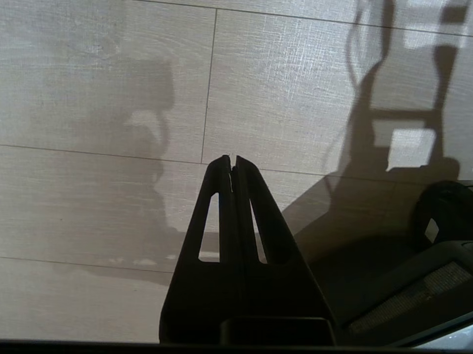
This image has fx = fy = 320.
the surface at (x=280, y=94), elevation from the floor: 0.0cm
